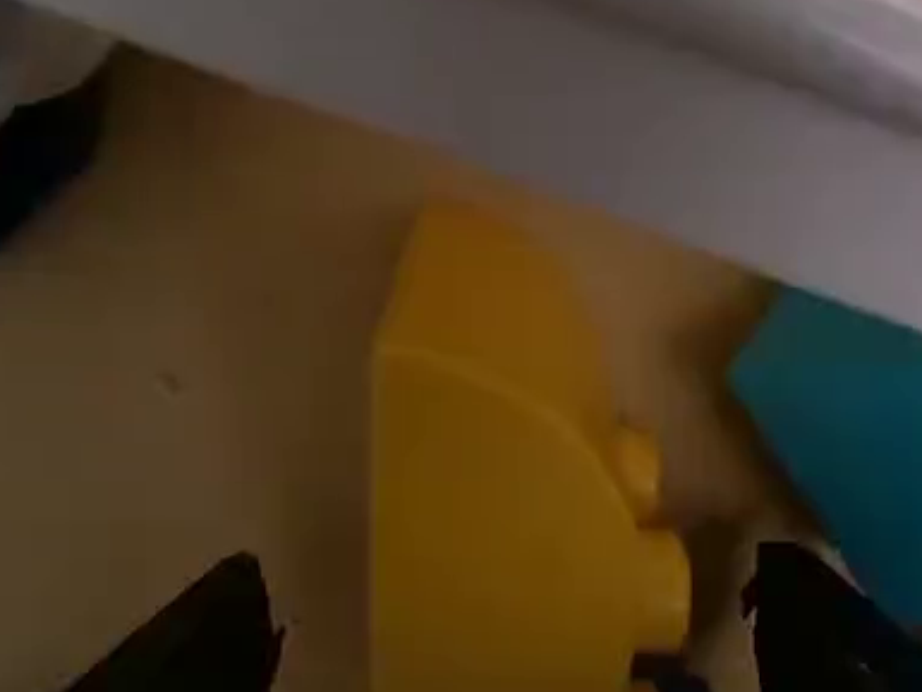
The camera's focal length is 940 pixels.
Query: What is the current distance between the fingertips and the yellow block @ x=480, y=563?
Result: 31 millimeters, roughly.
